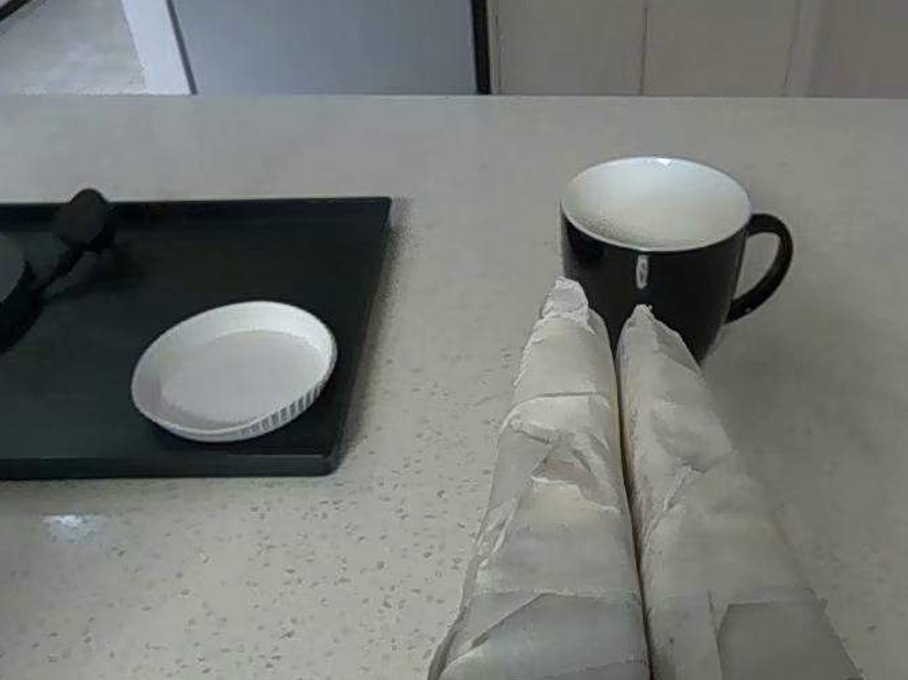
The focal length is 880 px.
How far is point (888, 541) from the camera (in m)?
0.395
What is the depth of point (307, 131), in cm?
66.5
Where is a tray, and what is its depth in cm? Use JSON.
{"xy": [25, 417], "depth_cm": 44.5}
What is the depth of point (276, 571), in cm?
37.9
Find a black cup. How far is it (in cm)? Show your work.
Pixel: (662, 221)
Endpoints: (596, 167), (732, 320)
Size in the image = √((732 - 596)² + (320 - 167)²) = 205 px
True size ≈ 10.5 cm
Depth = focal length · true size / size in the image = 880 · 10.5 / 205 = 45.1 cm
